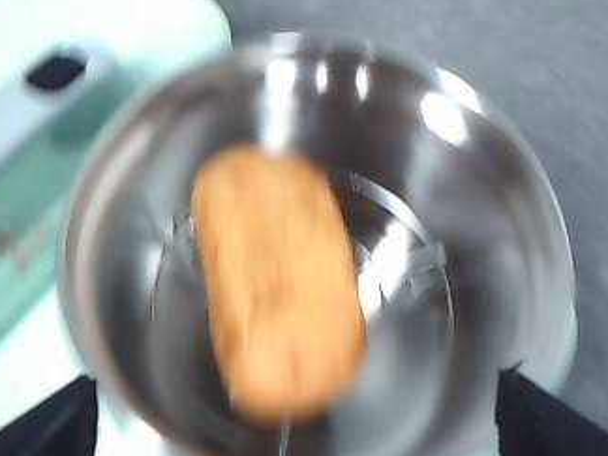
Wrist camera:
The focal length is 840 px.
The small steamer at (477, 295) is at a depth of 0.30 m.
From the viewpoint of this photo, the spot at (111, 374) is 0.24 m away.
The spot at (226, 130) lies at roughly 0.30 m from the camera.
The distance between the camera and the spot at (333, 45) comes out to 0.29 m.
As the crow flies, the small steamer at (477, 295) to the spot at (333, 45) is 0.10 m.
